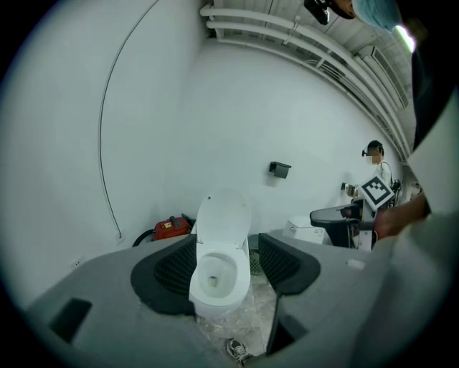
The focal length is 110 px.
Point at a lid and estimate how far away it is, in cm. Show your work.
Position in the image: (224, 213)
Opposite edges: (221, 241), (228, 188)
Size in pixels = √((228 - 221)² + (241 - 188)²) = 53 px
Actual size ≈ 38.5 cm
Distance from the camera = focal length × actual size / size in pixels = 110 × 38.5 / 53 = 79.9 cm
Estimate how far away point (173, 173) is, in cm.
104.3
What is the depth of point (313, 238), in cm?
80.2
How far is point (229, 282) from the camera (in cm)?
53.1
